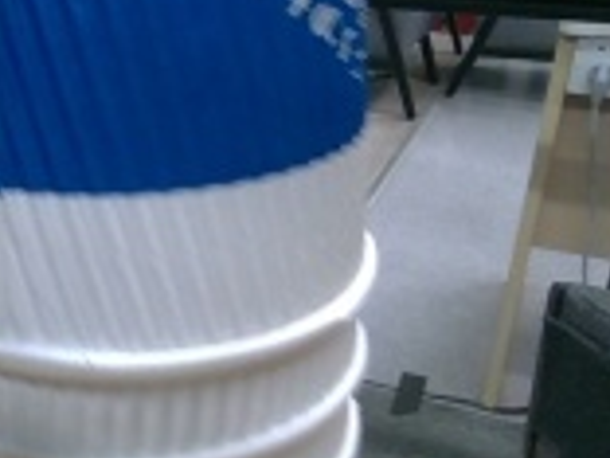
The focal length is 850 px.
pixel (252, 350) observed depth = 11 cm
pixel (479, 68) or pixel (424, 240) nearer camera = pixel (424, 240)
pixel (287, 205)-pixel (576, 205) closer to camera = pixel (287, 205)
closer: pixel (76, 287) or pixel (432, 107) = pixel (76, 287)
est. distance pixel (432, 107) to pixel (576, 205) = 198 cm
